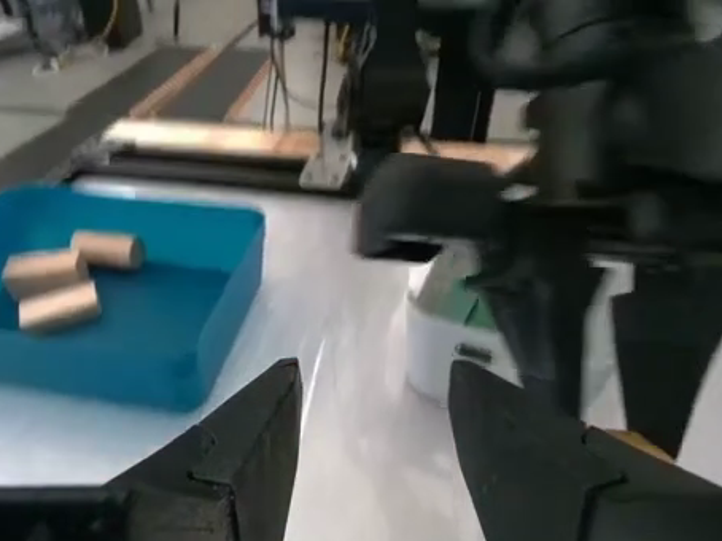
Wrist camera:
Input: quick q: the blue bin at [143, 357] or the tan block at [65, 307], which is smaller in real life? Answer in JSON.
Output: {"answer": "tan block"}
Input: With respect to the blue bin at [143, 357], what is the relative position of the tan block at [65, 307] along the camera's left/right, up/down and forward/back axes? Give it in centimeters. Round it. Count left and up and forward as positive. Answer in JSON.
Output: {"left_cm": 10, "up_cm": 3, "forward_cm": 10}
